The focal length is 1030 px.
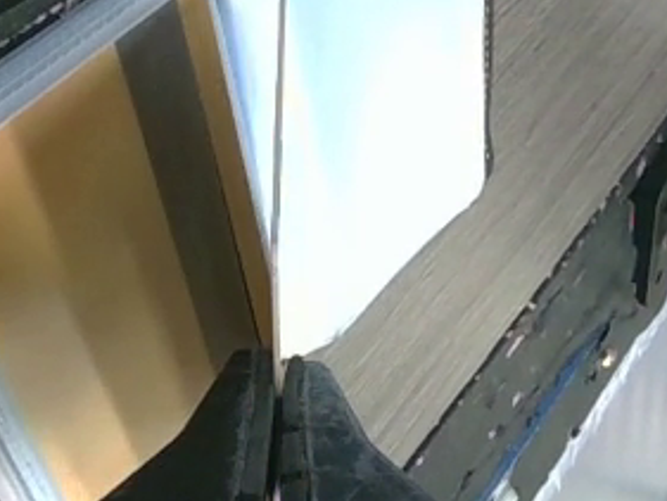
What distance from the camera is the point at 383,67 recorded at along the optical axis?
0.628 ft

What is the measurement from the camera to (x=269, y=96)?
166 mm

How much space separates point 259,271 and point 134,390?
3.2cm

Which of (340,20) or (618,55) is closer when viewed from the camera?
(340,20)

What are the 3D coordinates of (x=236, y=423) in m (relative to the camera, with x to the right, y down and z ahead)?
(-0.011, 0.019, 0.111)

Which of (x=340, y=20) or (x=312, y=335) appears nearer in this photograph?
(x=340, y=20)

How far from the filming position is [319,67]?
0.576 feet

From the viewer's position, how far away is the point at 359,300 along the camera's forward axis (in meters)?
0.218

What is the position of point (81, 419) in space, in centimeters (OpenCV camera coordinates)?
(-3.8, 2.5, 15.4)

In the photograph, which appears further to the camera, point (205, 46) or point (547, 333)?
point (547, 333)

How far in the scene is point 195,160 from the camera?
157mm

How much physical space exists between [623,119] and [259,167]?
0.220m

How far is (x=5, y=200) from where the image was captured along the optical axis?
0.129m

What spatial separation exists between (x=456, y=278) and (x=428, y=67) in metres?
0.091

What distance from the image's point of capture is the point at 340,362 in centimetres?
24.3

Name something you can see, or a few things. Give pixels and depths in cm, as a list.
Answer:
- sleeves (364, 32): 18.3 cm

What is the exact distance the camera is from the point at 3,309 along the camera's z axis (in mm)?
134

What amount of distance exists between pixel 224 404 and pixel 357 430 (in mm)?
17
